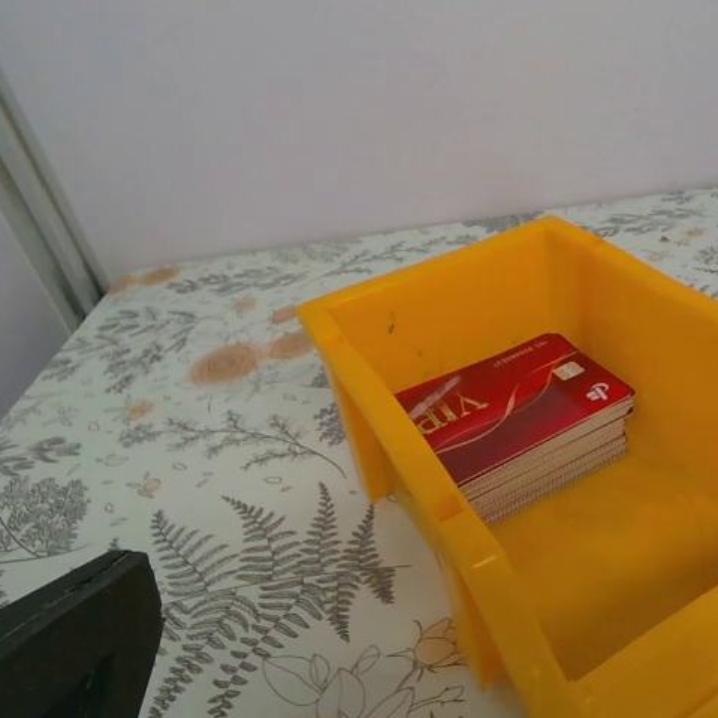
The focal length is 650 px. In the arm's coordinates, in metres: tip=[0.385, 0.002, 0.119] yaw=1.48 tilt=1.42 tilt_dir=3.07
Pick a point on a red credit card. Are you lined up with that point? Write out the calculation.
Red credit card: at (518, 397)
Spot straight below the gripper: below the image
Gap right in the image ≈ 0.013 m
Gap up in the image ≈ 0.143 m
Image right, in the arm's axes = (cos(yaw), sin(yaw)) = (cos(1.48), sin(1.48)) = (0.091, 0.996)
Image up, in the arm's axes = (-sin(yaw), cos(yaw)) = (-0.996, 0.091)
Move = gap right × image right + gap up × image up = 0.013 × (0.091, 0.996) + 0.143 × (-0.996, 0.091) = (-0.141, 0.026) m
Target = tip + move = (0.385, 0.002) + (-0.141, 0.026) = (0.244, 0.028) m
Distance to move = √((-0.141)² + 0.026²) = 0.143 m
Lined up (within 0.02 m)? 0.143 ≥ 0.02, so no
